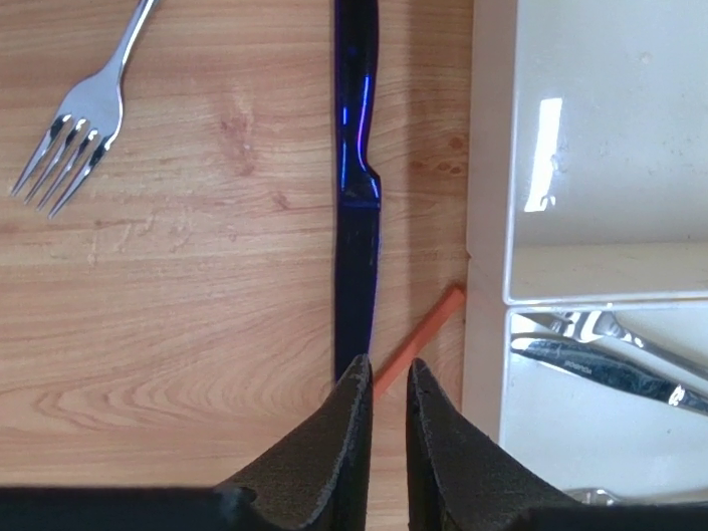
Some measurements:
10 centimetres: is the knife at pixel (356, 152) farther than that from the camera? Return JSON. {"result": true}
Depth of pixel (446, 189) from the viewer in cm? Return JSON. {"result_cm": 28.5}
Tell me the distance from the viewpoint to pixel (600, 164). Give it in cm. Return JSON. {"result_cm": 28.0}
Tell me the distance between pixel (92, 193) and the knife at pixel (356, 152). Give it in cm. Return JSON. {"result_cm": 11.1}
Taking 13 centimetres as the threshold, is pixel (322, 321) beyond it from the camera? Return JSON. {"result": true}
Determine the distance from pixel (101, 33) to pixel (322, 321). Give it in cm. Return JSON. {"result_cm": 14.8}
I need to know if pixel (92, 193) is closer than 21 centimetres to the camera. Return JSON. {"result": false}
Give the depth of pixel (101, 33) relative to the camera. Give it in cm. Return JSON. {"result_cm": 26.2}
